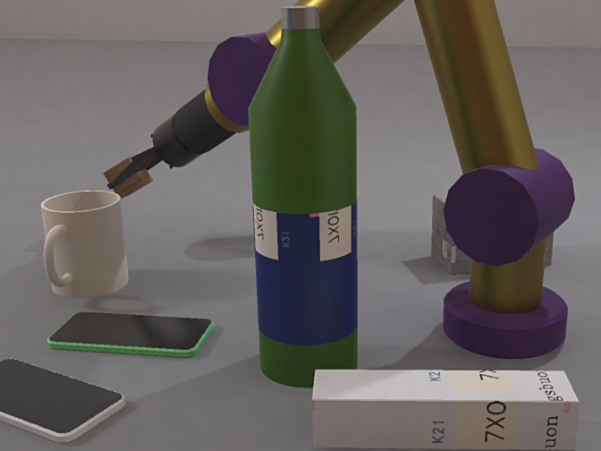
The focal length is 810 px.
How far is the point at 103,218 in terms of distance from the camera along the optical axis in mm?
877

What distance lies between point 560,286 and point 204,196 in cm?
58.4

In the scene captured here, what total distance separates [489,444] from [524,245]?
0.592 feet

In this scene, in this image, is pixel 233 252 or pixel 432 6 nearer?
pixel 432 6

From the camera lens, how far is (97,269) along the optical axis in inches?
34.96

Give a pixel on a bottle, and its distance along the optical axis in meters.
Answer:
(304, 208), 0.643 meters

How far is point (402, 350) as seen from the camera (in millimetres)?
754

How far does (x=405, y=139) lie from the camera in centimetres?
161.3

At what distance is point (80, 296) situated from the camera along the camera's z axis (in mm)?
892

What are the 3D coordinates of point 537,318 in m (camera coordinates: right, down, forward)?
(0.213, 0.083, 0.730)

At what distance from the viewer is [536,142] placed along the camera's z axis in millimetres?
1554

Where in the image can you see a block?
(129, 182)

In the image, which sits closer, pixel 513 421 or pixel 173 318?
pixel 513 421

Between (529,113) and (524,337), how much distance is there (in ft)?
3.99

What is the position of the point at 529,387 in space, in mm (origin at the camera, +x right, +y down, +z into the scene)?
(170, 120, 601)

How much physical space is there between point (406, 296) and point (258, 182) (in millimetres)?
282

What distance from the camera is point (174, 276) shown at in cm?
94.7

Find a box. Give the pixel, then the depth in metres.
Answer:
(444,410), 0.590 metres

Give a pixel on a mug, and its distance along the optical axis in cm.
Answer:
(84, 243), 87.4 cm

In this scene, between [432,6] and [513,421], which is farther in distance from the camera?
[432,6]

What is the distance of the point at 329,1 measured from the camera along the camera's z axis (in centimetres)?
74.6
